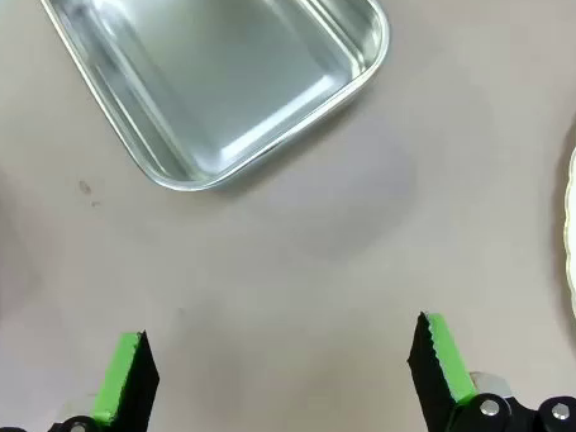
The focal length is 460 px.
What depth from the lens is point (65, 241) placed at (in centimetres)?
24.9

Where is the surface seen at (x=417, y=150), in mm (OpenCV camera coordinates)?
(68, -34, 235)

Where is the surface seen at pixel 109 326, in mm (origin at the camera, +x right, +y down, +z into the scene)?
(-101, 63, 243)

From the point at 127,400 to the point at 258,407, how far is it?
139 millimetres

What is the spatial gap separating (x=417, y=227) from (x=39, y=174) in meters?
0.22

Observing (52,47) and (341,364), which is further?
(52,47)

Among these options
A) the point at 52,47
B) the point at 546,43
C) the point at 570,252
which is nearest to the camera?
the point at 570,252

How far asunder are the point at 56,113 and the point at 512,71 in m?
0.27

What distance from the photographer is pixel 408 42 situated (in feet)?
0.79

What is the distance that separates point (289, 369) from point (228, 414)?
43 millimetres

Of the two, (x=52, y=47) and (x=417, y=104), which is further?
(x=52, y=47)

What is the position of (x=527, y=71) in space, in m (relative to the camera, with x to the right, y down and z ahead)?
(0.139, -0.082, 0.232)

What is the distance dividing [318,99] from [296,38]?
0.04 meters

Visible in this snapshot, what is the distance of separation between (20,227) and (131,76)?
117 millimetres

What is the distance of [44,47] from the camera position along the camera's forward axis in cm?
26.0

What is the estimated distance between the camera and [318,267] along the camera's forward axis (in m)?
0.23

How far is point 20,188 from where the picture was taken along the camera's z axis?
0.834ft

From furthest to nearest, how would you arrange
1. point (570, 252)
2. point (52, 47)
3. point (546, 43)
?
point (52, 47) → point (546, 43) → point (570, 252)

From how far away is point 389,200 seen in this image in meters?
0.23

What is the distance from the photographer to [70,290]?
247 millimetres

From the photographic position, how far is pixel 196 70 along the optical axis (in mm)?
247

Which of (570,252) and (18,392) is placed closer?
(570,252)

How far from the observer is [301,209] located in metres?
0.24
